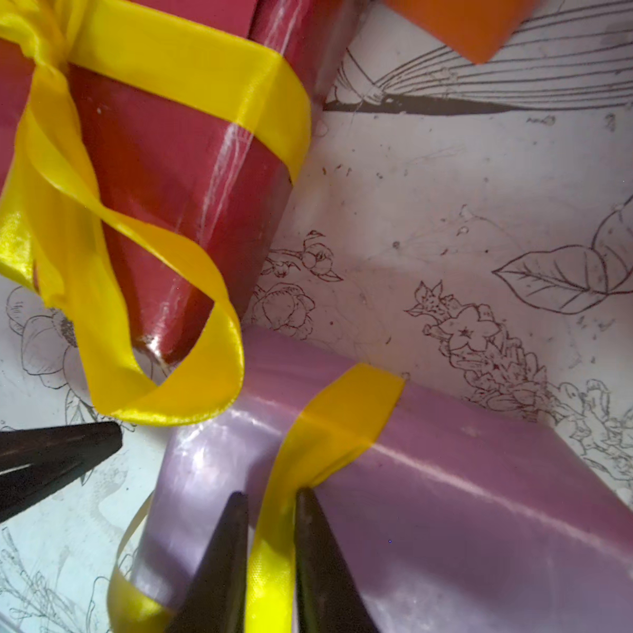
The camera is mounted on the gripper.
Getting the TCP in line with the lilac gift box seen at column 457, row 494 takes 4 cm to the right and 1 cm up.
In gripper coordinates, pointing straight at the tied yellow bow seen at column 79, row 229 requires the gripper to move up.
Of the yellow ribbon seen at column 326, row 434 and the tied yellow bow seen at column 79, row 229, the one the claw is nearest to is the yellow ribbon.
